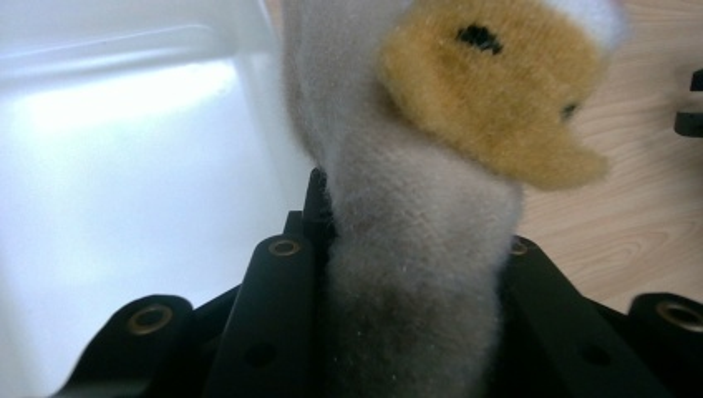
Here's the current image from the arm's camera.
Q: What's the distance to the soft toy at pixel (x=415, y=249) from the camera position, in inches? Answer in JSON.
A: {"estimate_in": 2.6}
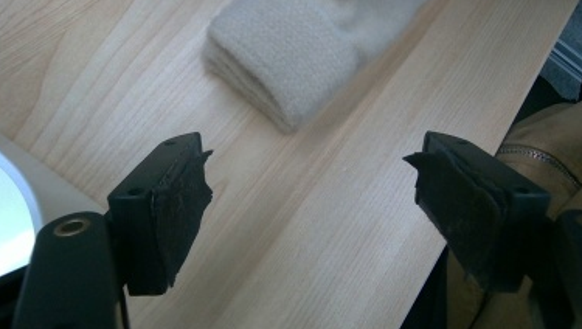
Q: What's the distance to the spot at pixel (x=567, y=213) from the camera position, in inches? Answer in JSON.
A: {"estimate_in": 2.7}
